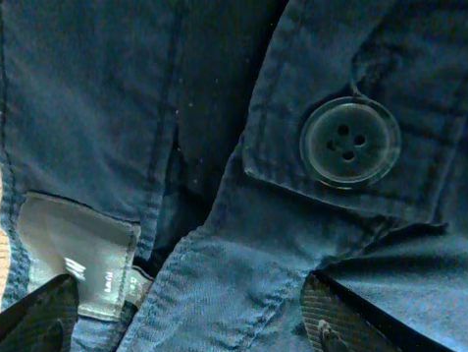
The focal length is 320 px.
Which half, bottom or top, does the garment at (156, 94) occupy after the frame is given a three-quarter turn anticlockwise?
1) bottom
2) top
2
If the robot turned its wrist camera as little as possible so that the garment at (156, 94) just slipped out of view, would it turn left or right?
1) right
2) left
1
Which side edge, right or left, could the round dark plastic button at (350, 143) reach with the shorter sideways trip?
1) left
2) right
2
